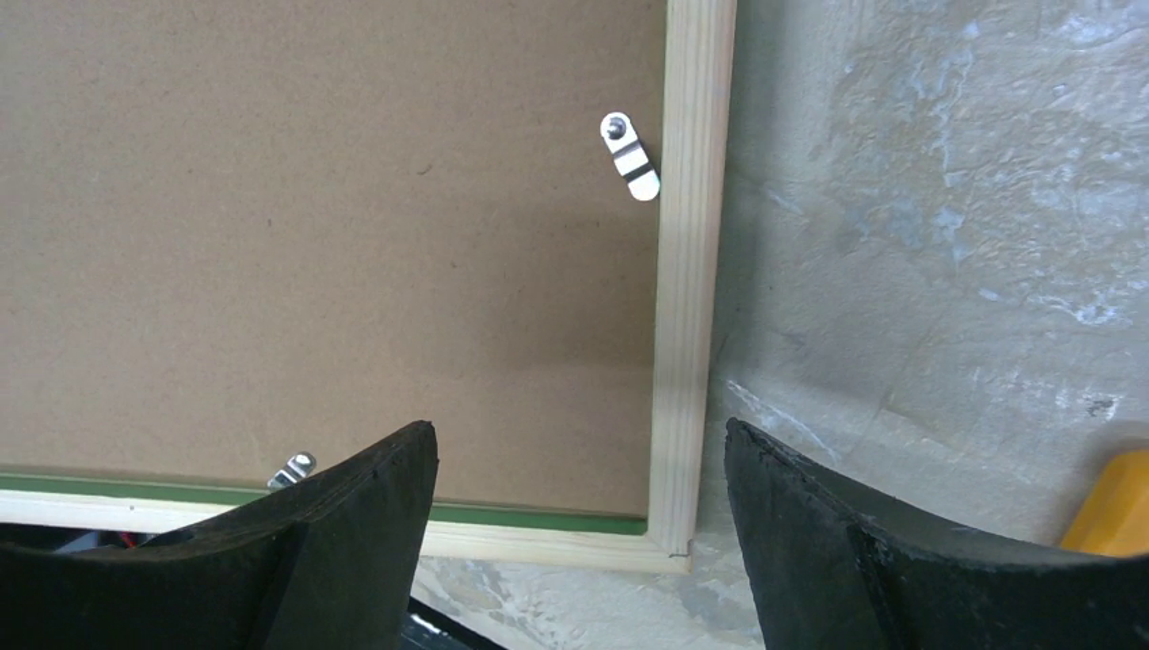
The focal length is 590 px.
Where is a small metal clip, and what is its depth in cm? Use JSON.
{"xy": [619, 136], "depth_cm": 15.6}
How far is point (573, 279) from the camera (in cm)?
17.4
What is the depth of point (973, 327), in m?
0.14
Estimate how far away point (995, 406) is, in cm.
14.7
